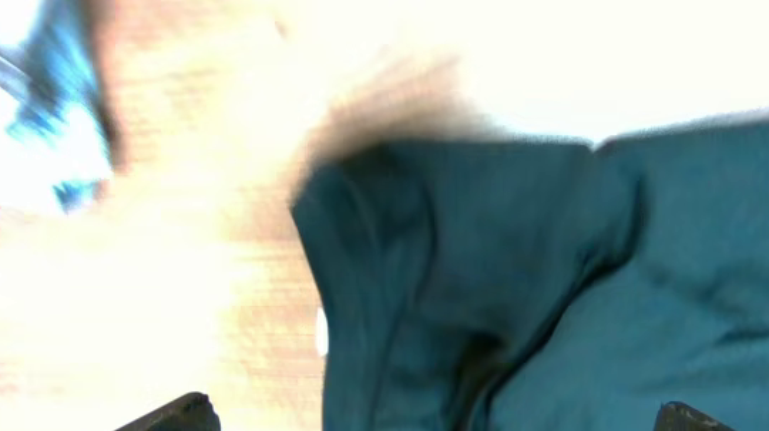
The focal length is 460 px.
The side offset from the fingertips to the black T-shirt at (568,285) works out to 8 centimetres right.
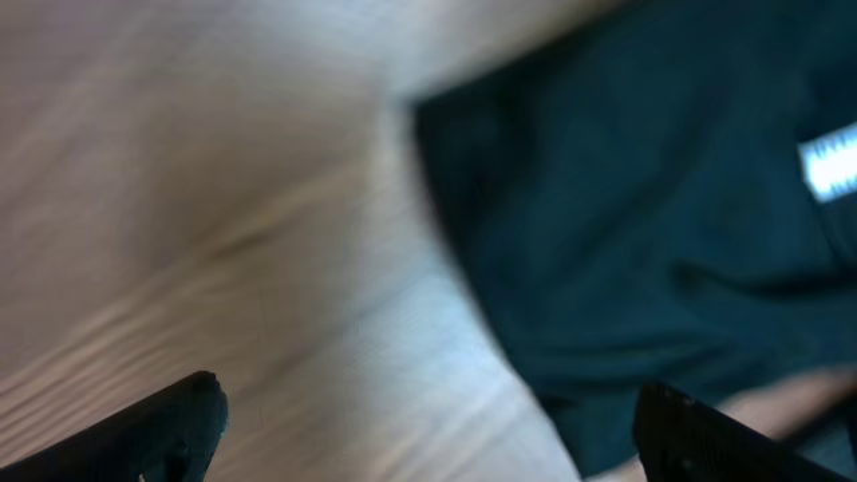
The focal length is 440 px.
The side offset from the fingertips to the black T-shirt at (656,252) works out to 13 centimetres right.
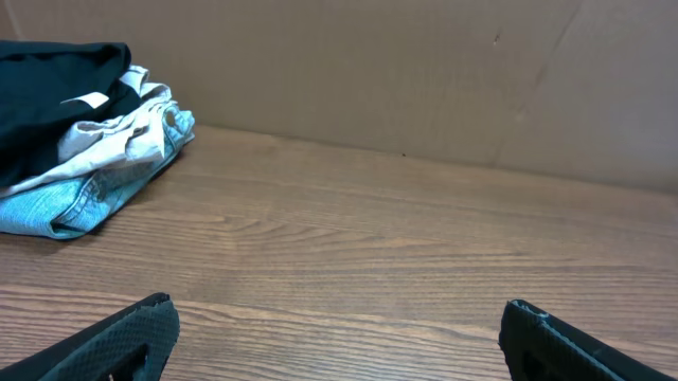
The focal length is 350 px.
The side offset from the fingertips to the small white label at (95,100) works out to 25 centimetres left.
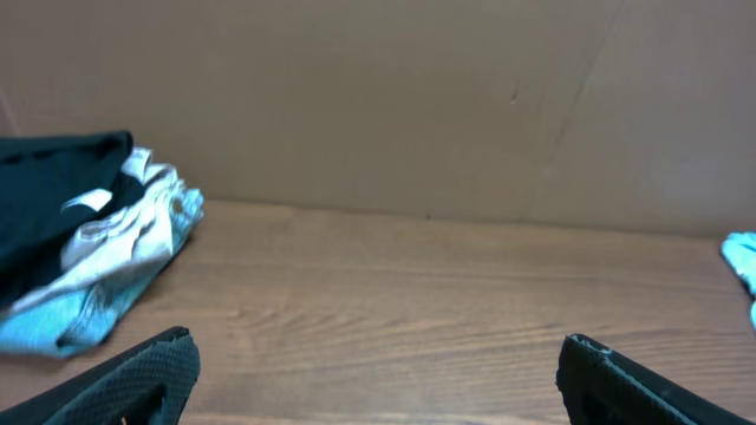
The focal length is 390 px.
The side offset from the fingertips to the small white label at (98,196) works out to 28 centimetres left.
